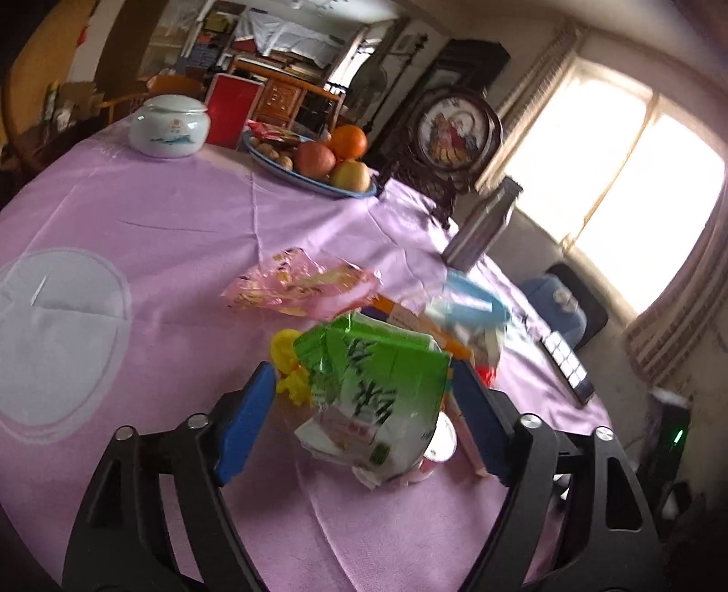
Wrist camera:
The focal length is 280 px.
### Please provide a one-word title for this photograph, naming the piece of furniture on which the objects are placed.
Table

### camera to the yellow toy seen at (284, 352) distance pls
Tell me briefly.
Roughly 15.4 cm.

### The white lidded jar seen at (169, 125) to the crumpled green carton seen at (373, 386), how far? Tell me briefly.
Looks like 40.6 cm.

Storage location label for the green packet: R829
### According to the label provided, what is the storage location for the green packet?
The storage location for the green packet is R829.

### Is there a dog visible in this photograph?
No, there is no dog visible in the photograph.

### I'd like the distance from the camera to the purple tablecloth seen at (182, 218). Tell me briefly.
23.5 cm or so.

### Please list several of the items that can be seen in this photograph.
Green packet, pink wrapper, fruit, metal flask, lidded jar

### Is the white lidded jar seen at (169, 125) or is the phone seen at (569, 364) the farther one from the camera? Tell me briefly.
Looks like the phone.

